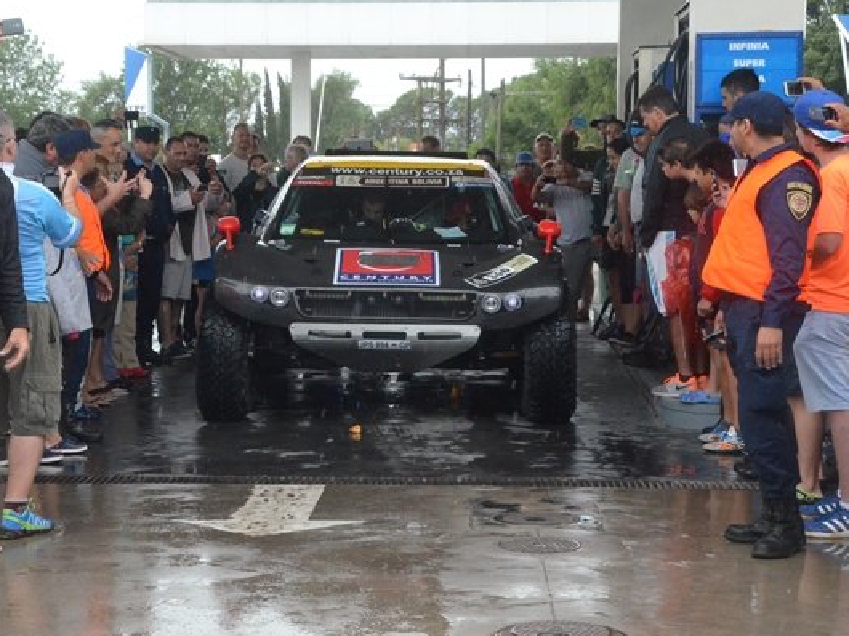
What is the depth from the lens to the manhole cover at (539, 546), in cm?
528.5
